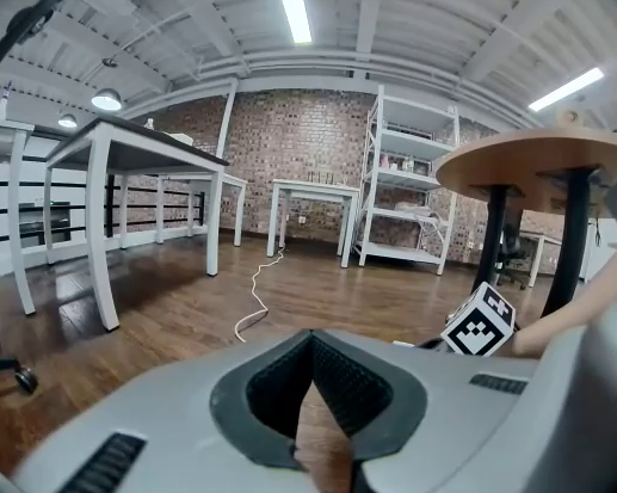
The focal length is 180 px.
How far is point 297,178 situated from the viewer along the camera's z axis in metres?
2.40

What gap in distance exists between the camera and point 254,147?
238.3 centimetres

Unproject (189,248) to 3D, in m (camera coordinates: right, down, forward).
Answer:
(-1.208, 0.032, 1.623)

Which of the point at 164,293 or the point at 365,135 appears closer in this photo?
the point at 164,293

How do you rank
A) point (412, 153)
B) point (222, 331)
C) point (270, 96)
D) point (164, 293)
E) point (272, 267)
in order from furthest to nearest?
point (270, 96) → point (412, 153) → point (272, 267) → point (164, 293) → point (222, 331)

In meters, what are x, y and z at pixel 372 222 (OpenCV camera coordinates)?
(0.883, -0.324, 2.374)

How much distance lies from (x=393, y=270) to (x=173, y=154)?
6.590 ft

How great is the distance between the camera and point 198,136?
2.45 m

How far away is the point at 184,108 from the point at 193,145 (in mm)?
890

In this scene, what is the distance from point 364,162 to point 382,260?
4.268 feet

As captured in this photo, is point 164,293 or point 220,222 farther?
point 220,222

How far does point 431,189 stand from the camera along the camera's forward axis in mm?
1973

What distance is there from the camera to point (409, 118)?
1.78m

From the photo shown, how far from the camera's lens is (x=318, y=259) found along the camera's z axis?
189.0 cm

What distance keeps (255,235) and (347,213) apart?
1.38 metres

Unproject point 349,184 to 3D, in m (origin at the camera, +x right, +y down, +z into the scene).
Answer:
(0.555, -0.845, 2.337)

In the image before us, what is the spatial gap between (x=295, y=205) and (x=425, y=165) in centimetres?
193.4

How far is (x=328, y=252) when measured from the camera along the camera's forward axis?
2.27m

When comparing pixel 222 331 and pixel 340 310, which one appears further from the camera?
pixel 340 310

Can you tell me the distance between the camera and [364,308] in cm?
98.2

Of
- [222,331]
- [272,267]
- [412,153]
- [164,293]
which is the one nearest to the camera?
[222,331]

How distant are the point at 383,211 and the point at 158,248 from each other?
226.3 centimetres

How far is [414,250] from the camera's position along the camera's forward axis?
7.146ft
